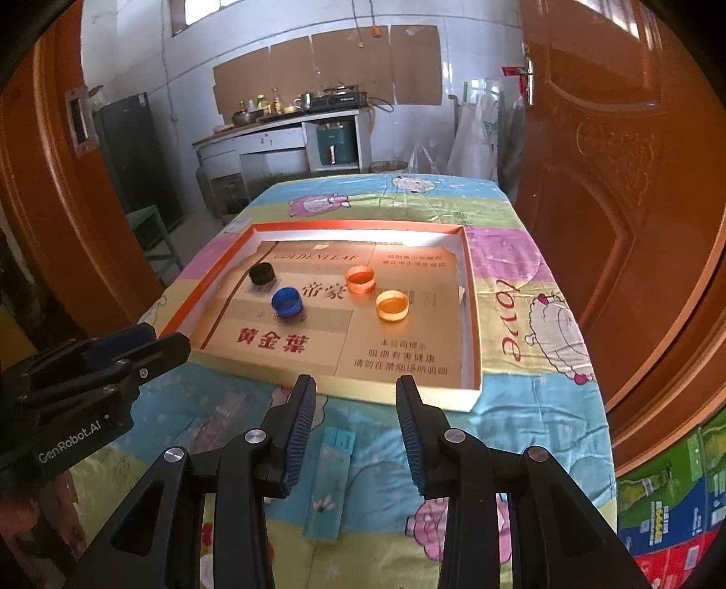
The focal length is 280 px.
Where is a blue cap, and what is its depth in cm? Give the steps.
Location: (286, 301)
Edges: (273, 308), (300, 295)
Size in pixels = sqrt((300 - 273)**2 + (308 - 295)**2) = 30 px
Real size ~ 3.0 cm
Distance = focal length * real size / size in pixels = 280 * 3.0 / 30 = 28.0 cm
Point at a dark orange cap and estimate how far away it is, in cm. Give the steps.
Location: (360, 279)
Edges: (346, 282), (374, 278)
Size in pixels = sqrt((374 - 346)**2 + (282 - 278)**2) = 28 px
Real size ~ 3.1 cm
Distance = focal length * real size / size in pixels = 280 * 3.1 / 28 = 31.0 cm
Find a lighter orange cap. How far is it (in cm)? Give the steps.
Location: (392, 306)
Edges: (375, 306), (409, 306)
Size in pixels = 409 - 375 = 34 px
Real size ~ 3.1 cm
Distance = focal length * real size / size in pixels = 280 * 3.1 / 34 = 25.5 cm
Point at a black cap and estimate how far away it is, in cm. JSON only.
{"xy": [262, 274], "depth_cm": 30.7}
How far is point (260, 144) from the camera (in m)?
1.483
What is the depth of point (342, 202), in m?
0.484
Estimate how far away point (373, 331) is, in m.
0.253
